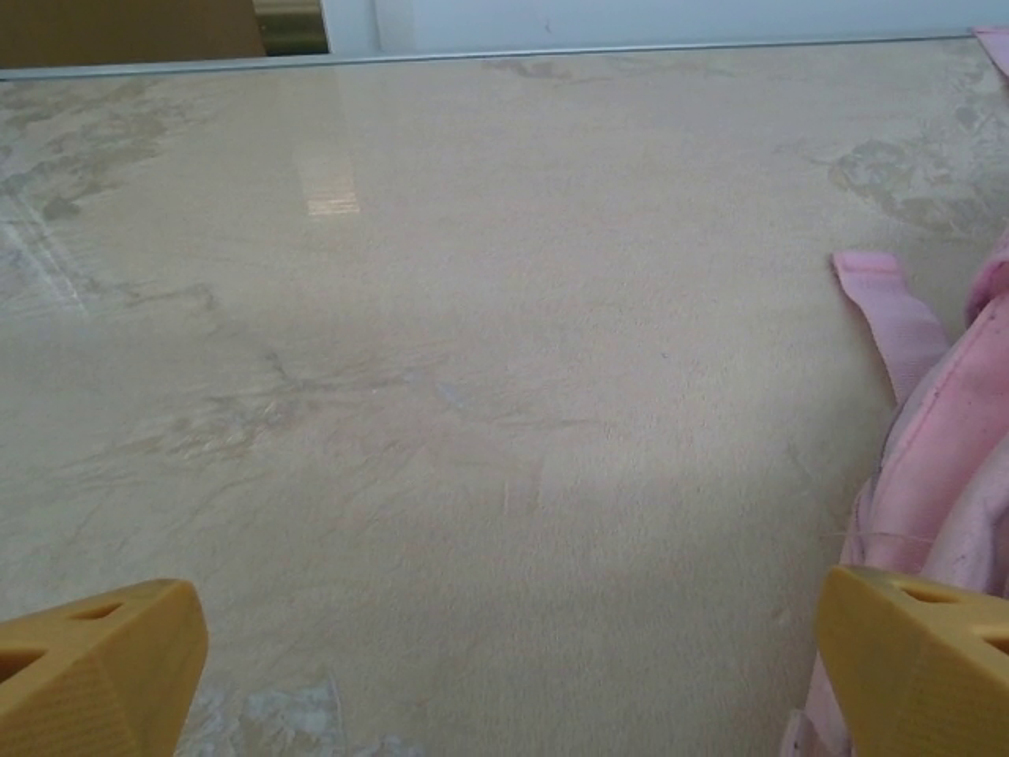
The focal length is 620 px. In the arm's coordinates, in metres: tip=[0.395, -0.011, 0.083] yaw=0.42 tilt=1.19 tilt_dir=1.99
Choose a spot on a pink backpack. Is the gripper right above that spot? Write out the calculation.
Pink backpack: pixel (930, 519)
Spot straight below the gripper: (509, 719)
Gap right in the picture ≈ 0.109 m
Gap up in the picture ≈ 0.042 m
Picture right, in the arm's axes = (cos(yaw), sin(yaw)) = (cos(0.42), sin(0.42)) = (0.913, 0.408)
Picture up, in the arm's axes = (-sin(yaw), cos(yaw)) = (-0.408, 0.913)
Move = gap right · picture right + gap up · picture up = 0.109 · (0.913, 0.408) + 0.042 · (-0.408, 0.913) = (0.082, 0.083) m
New position = tip + move = (0.395, -0.011) + (0.082, 0.083) = (0.477, 0.072) m
Length of the move = √(0.082² + 0.083²) = 0.117 m
Lined up (within 0.02 m)? 0.117 ≥ 0.02, so no
